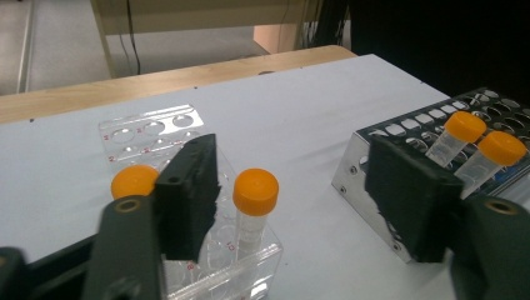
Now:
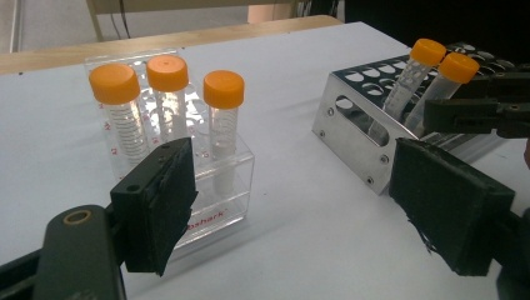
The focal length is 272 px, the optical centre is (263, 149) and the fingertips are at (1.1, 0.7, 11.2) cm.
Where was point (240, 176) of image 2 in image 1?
[266, 267]
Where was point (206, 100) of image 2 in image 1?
[237, 205]
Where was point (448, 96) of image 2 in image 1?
[487, 175]
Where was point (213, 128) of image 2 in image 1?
[240, 227]
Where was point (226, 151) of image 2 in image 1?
[253, 246]
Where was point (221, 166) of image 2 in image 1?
[248, 263]
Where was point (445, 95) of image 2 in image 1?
[484, 174]
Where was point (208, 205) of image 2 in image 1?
[232, 295]
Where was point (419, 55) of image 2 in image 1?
[455, 130]
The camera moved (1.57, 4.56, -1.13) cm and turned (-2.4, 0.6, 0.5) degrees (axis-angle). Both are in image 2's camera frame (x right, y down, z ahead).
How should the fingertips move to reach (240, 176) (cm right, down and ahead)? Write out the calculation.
In image 1: (266, 267)
Lens distortion: small
Without the rotation = (266, 267) rotated by (2.4, -0.6, -0.5) degrees = (264, 254)
Shift in y = 254 − 176 = 78 px
Pixels from centre = 254 − 149 = 105 px
Depth = (focal length × move down − pixels from centre × move ahead) ÷ shift = (272 × 4.56 − 105 × (-1.13)) ÷ 78 = (1240.32 − (-118.65)) ÷ 78 = 1358.97 ÷ 78 = 17.4 cm
Right of the camera = (x − centre x) × depth ÷ focal length = (240 − 263) × 17.4 ÷ 272 = -1.5 cm
Down from the camera = (y − centre y) × depth ÷ focal length = (176 − 149) × 17.4 ÷ 272 = 1.7 cm
Offset = (right, down, depth) − fingertips = (-1.5, 1.7, 17.4) − (1.1, 0.7, 11.2) = (-2.6, 1.0, 6.2) cm
Between the fingers? no
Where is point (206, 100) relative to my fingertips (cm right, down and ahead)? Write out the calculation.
In image 1: (237, 205)
Lens distortion: small
Without the rotation = (237, 205) rotated by (2.4, -0.6, -0.5) degrees = (235, 194)
Shift in y = 194 − 100 = 94 px
Pixels from centre = 194 − 149 = 45 px
Depth = (focal length × move down − pixels from centre × move ahead) ÷ shift = (272 × 4.56 − 45 × (-1.13)) ÷ 94 = (1240.32 − (-50.85)) ÷ 94 = 1291.17 ÷ 94 = 13.7 cm
Right of the camera = (x − centre x) × depth ÷ focal length = (206 − 263) × 13.7 ÷ 272 = -2.9 cm
Down from the camera = (y − centre y) × depth ÷ focal length = (100 − 149) × 13.7 ÷ 272 = -2.5 cm
Offset = (right, down, depth) − fingertips = (-2.9, -2.5, 13.7) − (1.1, 0.7, 11.2) = (-4.0, -3.2, 2.5) cm
Between the fingers? no
